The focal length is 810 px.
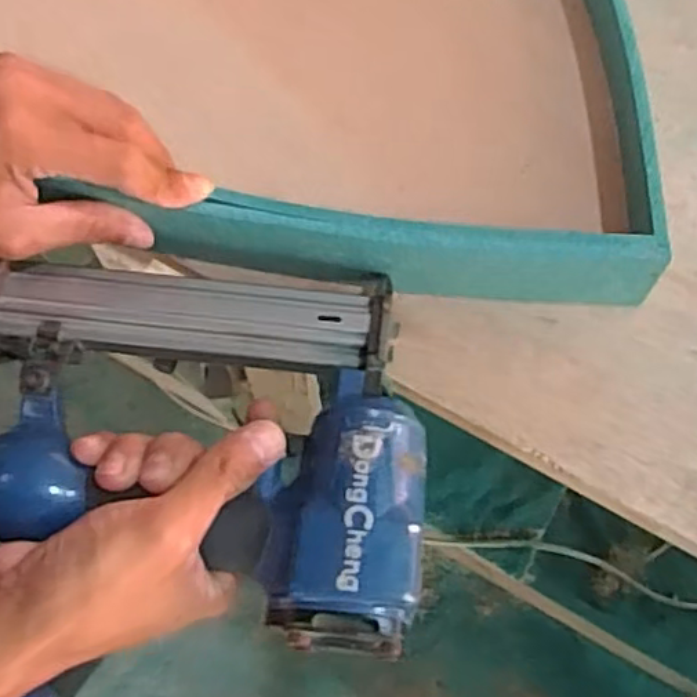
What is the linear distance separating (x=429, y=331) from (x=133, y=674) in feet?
2.935

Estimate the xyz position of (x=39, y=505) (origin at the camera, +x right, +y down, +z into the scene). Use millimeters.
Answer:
(-129, 66, 346)

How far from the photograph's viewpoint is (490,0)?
46.9 cm

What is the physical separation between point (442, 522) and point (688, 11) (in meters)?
0.630

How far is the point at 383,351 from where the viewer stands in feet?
1.239

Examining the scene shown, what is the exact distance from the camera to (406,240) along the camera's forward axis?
37.7 cm

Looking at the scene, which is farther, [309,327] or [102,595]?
[309,327]

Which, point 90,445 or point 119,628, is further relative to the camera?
point 90,445

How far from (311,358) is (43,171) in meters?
0.142

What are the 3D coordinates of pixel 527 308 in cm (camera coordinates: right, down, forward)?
(9.3, -2.1, 41.6)

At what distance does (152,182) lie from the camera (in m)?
0.368

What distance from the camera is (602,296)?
402 mm

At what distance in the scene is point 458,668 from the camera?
1.086 meters

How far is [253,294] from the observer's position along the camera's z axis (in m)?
0.392

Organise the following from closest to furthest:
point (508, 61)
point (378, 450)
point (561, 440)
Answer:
point (378, 450)
point (561, 440)
point (508, 61)

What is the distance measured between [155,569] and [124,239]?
166 mm

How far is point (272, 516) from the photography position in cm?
34.3

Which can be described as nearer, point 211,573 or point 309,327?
point 211,573

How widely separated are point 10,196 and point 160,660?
2.979 feet

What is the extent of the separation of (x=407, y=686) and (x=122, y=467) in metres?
0.857

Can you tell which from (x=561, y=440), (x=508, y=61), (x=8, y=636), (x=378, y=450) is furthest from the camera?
(x=508, y=61)

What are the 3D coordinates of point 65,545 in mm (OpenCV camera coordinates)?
(-108, 76, 317)

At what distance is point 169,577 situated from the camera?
0.322 metres
